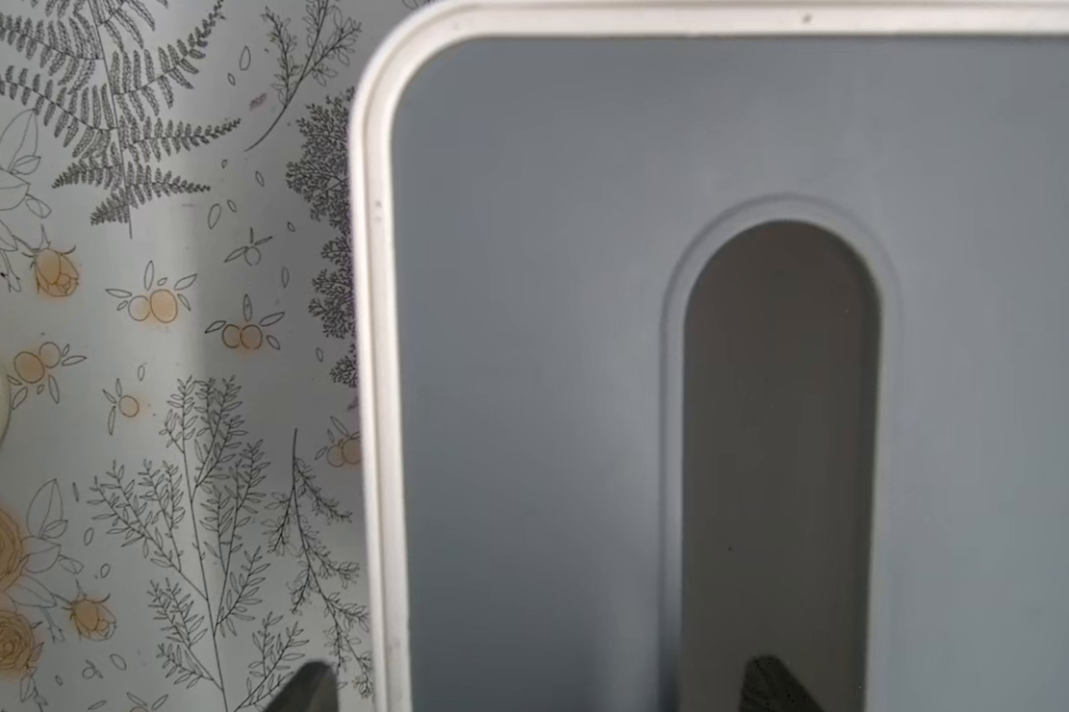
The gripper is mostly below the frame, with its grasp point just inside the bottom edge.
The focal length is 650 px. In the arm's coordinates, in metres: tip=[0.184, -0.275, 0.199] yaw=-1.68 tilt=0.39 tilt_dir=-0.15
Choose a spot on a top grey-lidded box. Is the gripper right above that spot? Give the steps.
Top grey-lidded box: at (582, 134)
Where the gripper would land: (530, 667)
Offset right in the image ≈ 0.008 m
Offset up in the image ≈ 0.075 m
Image right, in the arm's axes = (cos(yaw), sin(yaw)) = (cos(-1.68), sin(-1.68)) = (-0.109, -0.994)
Image up, in the arm's axes = (-sin(yaw), cos(yaw)) = (0.994, -0.109)
Move = offset right · image right + offset up · image up = 0.008 · (-0.109, -0.994) + 0.075 · (0.994, -0.109) = (0.074, -0.016) m
Goal = tip + move = (0.184, -0.275) + (0.074, -0.016) = (0.258, -0.291) m
Distance to move = √(0.074² + (-0.016)²) = 0.076 m
Lined up (within 0.02 m)? 0.076 ≥ 0.02, so no
